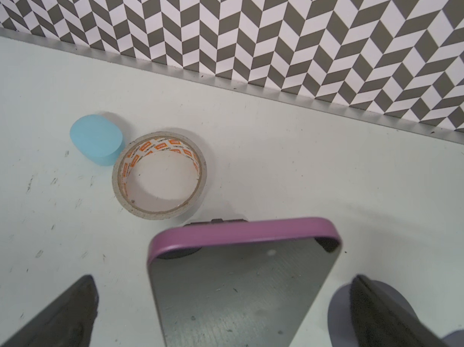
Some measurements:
Distance between end-effector fingertips and the tape roll at x=155, y=142? [mm]

209 millimetres

Distance between end-effector fingertips and the small blue block at x=95, y=134? [mm]

229 millimetres

